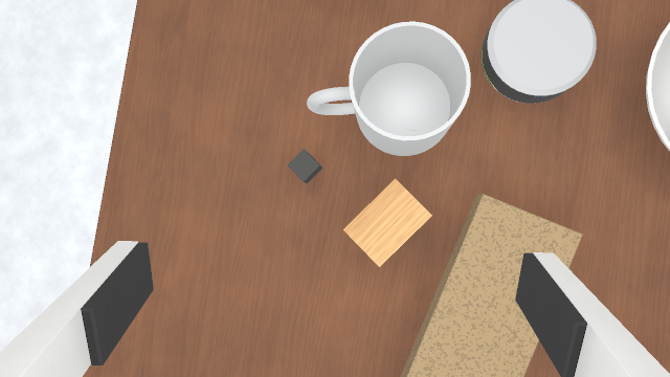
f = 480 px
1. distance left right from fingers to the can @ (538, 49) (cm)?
15.9 right
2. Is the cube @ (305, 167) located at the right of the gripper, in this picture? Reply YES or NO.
NO
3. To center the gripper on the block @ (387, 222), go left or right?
right
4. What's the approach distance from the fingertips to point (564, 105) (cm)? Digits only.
31.2
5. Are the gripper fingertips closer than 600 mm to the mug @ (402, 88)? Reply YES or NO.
YES
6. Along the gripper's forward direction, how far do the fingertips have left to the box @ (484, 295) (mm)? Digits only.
225
